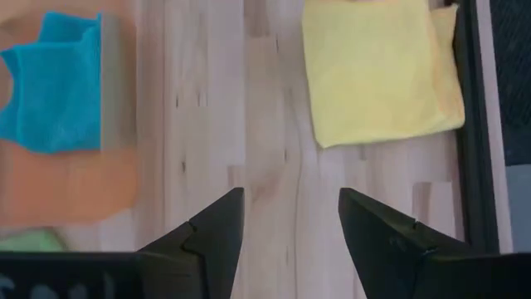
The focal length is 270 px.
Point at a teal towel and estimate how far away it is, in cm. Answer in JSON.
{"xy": [54, 95], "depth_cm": 31.1}
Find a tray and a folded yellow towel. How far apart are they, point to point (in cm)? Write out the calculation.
Tray: pixel (67, 187), depth ≈ 32.1 cm
Folded yellow towel: pixel (377, 70), depth ≈ 28.3 cm
Offset in the image plane ≈ 38.0 cm
Depth offset = 32.1 − 28.3 = 3.8 cm
Straight-line distance = √(offset in the image plane² + depth offset²) = √(38.0² + 3.8²) = 38.2 cm
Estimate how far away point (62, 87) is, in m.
0.31
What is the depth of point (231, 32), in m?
0.32
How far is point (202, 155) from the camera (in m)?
0.31
